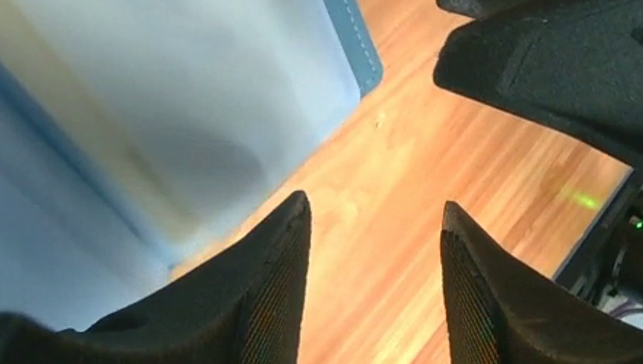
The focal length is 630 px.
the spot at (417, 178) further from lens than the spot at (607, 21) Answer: Yes.
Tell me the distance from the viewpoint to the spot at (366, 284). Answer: Roughly 8.7 in.
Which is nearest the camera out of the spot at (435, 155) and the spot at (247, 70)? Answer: The spot at (247, 70).
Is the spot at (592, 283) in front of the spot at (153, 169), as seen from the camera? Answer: No.
